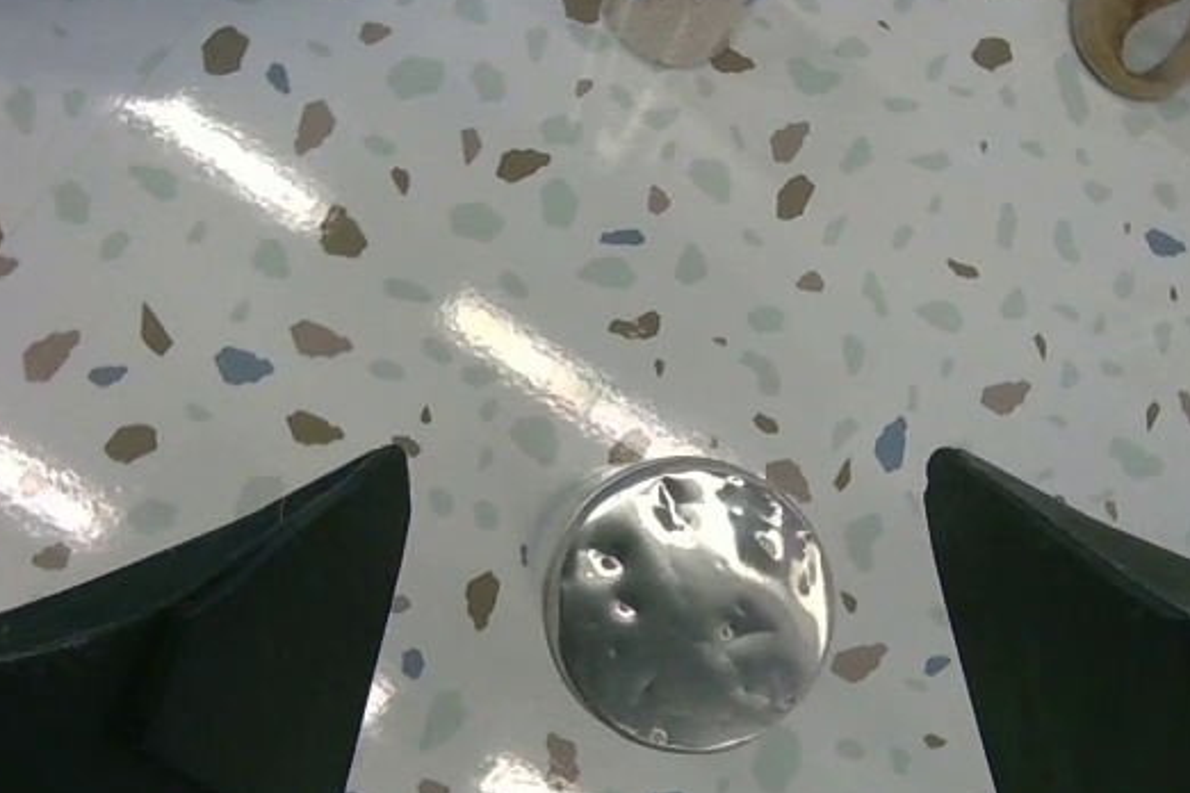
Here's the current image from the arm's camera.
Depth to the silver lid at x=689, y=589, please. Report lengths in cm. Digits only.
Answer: 17.4
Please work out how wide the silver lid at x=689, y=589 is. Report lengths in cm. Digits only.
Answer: 5.7
